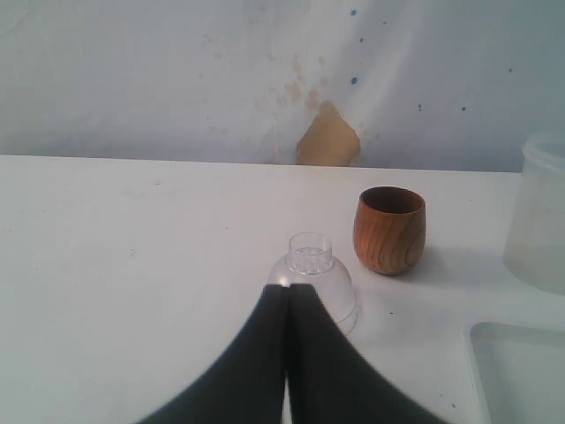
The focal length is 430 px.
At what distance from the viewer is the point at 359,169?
75.5 centimetres

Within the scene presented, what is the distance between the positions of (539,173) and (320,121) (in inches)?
16.37

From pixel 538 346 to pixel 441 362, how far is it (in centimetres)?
8.6

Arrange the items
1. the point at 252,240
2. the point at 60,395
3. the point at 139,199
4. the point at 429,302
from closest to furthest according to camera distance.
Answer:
the point at 60,395 → the point at 429,302 → the point at 252,240 → the point at 139,199

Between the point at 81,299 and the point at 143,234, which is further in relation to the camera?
the point at 143,234

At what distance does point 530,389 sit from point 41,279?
46.7cm

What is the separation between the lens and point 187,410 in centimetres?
6.2

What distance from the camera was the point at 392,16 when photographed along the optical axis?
0.70m

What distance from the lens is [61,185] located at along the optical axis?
0.69 meters

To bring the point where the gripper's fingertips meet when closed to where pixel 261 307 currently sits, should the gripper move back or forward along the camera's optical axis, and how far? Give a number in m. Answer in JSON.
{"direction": "back", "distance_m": 0.020}

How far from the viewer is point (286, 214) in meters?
0.60

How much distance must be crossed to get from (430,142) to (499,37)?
194mm

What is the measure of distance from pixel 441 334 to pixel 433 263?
0.11 meters

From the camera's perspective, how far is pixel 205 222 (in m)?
0.58

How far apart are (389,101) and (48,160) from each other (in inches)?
24.42

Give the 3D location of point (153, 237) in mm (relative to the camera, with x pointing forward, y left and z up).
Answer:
(545, 161, -56)

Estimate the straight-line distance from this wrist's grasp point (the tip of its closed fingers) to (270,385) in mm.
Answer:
49

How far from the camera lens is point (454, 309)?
41.6 centimetres

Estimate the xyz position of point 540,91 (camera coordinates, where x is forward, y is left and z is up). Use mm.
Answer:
(725, -428, 167)

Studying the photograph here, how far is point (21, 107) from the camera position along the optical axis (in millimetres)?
816

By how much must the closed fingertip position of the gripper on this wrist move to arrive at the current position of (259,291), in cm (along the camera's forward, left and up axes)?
(32.5, 2.5, -6.9)

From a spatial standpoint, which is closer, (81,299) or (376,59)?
(81,299)

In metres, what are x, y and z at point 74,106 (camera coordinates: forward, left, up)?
(0.807, 0.381, 0.158)

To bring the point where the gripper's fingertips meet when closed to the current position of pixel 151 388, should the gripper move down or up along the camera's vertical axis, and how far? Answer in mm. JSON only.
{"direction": "down", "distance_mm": 119}

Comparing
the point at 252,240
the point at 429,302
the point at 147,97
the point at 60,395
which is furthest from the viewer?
the point at 147,97

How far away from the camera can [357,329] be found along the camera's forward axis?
393mm

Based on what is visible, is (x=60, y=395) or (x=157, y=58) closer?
(x=60, y=395)
